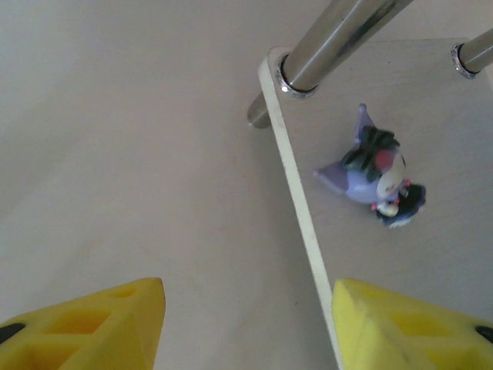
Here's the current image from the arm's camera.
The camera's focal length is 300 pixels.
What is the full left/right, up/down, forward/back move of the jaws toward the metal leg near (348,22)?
In the end effector's own frame, reaching the metal leg near (348,22) takes a move of 4.6 cm right, 7.7 cm up and 9.1 cm forward.

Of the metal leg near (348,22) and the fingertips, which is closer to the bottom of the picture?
The fingertips are closer to the bottom edge than the metal leg near (348,22).

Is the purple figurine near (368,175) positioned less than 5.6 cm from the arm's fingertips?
no

